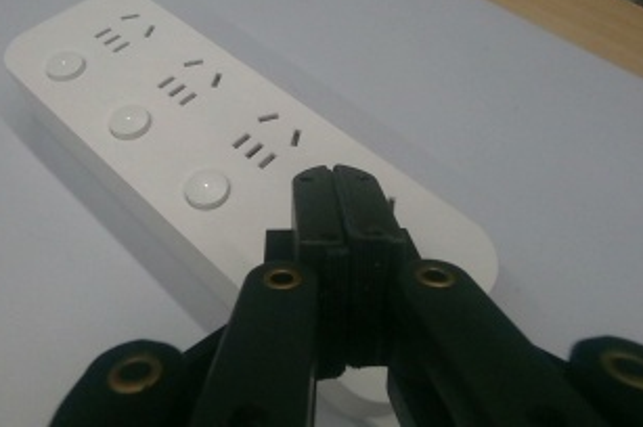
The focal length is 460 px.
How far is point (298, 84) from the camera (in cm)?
22.0
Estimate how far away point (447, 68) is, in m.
0.23
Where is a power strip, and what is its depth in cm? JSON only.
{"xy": [185, 130], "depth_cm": 16.3}
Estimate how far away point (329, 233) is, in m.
0.08
